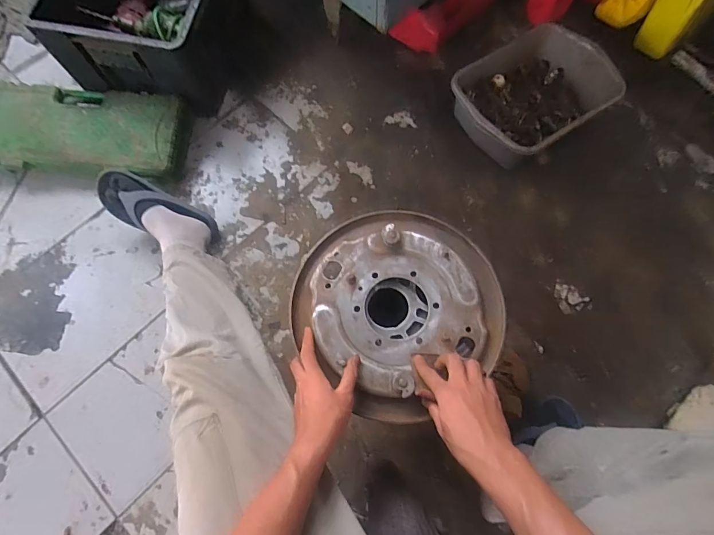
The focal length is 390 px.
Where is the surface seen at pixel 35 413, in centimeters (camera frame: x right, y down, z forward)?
(-64.7, 29.4, 77.7)

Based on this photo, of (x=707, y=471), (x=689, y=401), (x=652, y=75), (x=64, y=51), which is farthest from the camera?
(x=652, y=75)

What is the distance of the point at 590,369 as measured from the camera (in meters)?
0.786

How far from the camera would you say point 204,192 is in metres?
0.928

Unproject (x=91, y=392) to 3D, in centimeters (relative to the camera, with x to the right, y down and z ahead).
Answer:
(-54.2, 25.4, 78.8)

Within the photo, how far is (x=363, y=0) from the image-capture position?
80.2 cm

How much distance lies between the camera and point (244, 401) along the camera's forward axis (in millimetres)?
515

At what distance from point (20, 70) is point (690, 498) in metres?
1.570

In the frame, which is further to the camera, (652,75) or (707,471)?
(652,75)

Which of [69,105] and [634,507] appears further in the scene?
[69,105]

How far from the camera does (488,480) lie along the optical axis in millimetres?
379

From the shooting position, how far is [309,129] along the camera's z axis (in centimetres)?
97.5

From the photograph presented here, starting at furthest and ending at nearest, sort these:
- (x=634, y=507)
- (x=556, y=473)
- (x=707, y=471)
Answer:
(x=556, y=473), (x=634, y=507), (x=707, y=471)

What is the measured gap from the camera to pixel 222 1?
88.3 cm

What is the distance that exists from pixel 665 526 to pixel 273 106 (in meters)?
1.036

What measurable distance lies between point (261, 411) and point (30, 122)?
0.901 meters

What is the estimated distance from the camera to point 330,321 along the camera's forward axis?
55.3 cm

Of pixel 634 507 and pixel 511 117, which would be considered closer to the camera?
pixel 634 507

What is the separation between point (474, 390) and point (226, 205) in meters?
0.704

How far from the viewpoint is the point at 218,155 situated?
3.162 feet

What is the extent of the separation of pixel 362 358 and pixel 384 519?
20.5 centimetres

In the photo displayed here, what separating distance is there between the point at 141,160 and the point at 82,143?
0.479 ft

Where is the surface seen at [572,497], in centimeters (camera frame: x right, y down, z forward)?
(26.8, 28.6, 48.0)
